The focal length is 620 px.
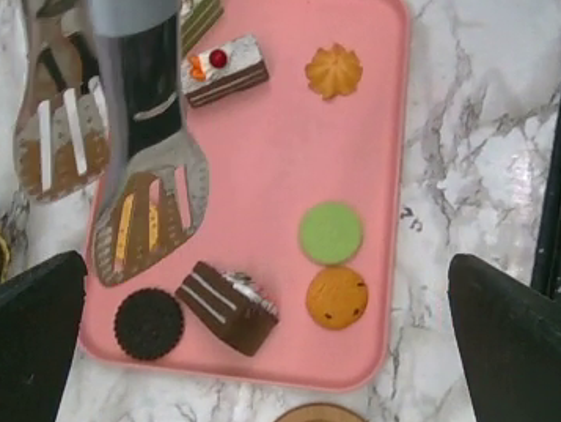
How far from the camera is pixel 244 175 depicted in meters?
0.460

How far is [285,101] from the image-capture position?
0.470 m

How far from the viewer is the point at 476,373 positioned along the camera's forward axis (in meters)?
0.128

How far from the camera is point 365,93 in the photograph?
1.529 ft

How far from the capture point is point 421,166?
0.452m

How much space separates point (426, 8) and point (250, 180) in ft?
0.643

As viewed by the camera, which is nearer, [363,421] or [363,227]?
[363,421]

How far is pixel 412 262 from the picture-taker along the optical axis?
1.432 feet

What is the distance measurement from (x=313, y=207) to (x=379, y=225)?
0.049m

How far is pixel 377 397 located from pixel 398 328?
0.158 feet

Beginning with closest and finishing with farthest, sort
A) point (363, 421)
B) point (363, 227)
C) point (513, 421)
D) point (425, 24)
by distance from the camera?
1. point (513, 421)
2. point (363, 421)
3. point (363, 227)
4. point (425, 24)

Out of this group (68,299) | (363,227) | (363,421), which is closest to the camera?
(68,299)

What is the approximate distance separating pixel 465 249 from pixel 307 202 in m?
0.118

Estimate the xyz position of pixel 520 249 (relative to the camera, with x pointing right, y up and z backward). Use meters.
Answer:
(0.169, -0.027, -0.431)

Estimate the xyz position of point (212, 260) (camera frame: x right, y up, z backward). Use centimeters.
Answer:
(-4.8, -3.5, -44.7)

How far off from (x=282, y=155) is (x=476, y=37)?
178 mm

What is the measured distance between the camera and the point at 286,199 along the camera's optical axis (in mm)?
453

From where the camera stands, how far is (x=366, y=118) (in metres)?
0.461

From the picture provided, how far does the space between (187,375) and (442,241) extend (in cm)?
20.2

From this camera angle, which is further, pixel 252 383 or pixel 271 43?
pixel 271 43

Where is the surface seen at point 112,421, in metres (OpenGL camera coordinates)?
(-0.116, -0.145, -0.431)

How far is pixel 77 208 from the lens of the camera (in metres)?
0.470

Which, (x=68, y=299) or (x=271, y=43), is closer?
(x=68, y=299)
